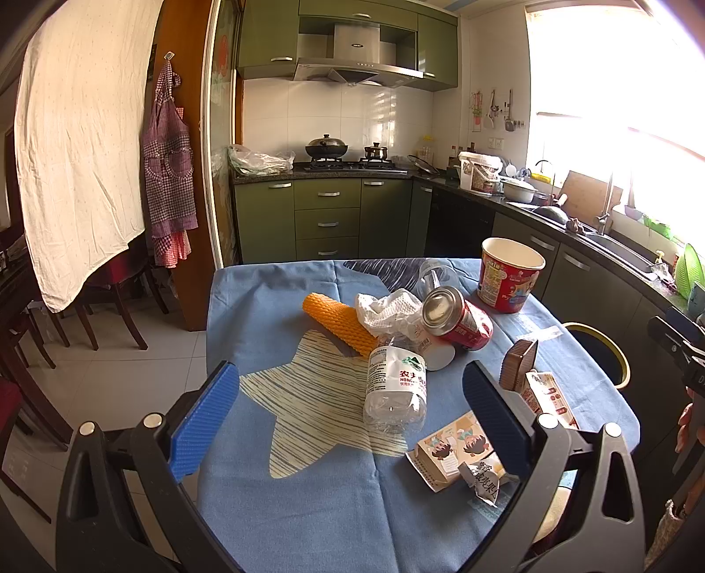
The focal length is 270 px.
**Estimate the camera's range to point 263,115. Use m. Just the number.**
1.80

**Estimate the camera's range to point 137,173. Use m. Just the number.**
0.82

**Estimate the camera's range to point 382,217. Use m. Just the number.**
1.96

